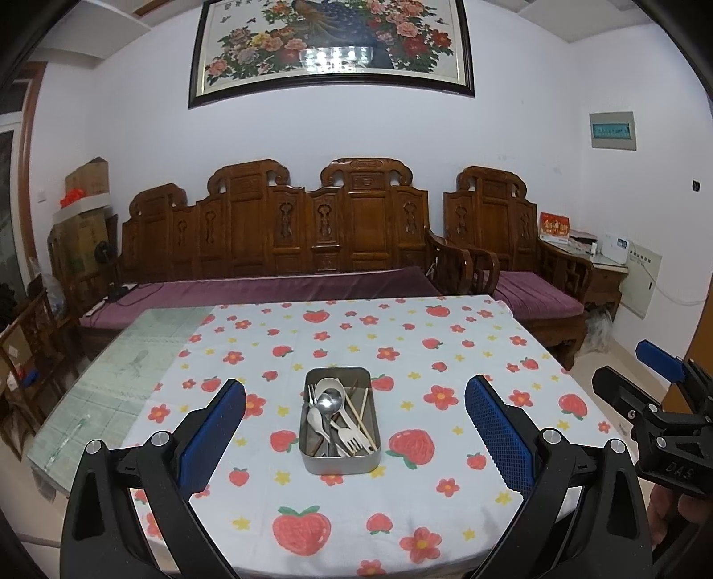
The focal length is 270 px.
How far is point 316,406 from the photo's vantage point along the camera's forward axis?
476 millimetres

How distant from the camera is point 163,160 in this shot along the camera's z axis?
1.31m

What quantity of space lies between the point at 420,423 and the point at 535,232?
168.5cm

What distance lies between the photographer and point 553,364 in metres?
0.57

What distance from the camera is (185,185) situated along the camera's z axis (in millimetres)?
1404

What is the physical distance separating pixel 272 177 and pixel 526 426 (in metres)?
1.66

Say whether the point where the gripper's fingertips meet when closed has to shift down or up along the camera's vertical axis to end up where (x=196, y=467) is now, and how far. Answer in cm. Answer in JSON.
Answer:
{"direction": "down", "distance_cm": 1.7}

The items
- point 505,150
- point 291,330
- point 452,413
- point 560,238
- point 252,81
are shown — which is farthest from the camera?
point 560,238

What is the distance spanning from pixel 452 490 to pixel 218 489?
0.36 metres

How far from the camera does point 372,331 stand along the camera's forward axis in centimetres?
75.5

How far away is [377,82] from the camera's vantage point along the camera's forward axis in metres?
1.22

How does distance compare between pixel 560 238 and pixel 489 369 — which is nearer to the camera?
pixel 489 369

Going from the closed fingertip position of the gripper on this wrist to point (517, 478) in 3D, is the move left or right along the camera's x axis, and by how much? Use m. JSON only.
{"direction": "right", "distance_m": 0.051}

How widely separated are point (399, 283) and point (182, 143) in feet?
5.38

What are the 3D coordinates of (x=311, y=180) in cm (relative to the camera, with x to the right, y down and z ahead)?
(-25.7, -71.1, 146.2)

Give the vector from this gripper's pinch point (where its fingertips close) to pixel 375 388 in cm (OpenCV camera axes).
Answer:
(4.1, 14.4, 42.1)

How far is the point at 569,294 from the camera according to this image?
122.1 centimetres

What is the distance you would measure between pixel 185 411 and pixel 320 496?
33.7cm

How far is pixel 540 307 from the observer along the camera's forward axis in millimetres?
1059

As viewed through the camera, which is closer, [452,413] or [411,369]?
[452,413]

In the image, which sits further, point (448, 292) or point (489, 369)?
point (448, 292)

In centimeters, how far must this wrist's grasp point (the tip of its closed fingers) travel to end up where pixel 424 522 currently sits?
32.5

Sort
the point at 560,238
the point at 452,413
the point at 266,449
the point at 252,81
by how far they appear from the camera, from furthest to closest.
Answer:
the point at 560,238 > the point at 252,81 > the point at 452,413 > the point at 266,449

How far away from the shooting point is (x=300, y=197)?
4.791 feet

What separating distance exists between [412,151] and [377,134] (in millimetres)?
232

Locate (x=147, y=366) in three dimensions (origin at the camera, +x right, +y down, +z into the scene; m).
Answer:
(-0.576, 0.175, 0.581)

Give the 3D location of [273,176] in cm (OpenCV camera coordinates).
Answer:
(-48.4, -74.0, 143.4)
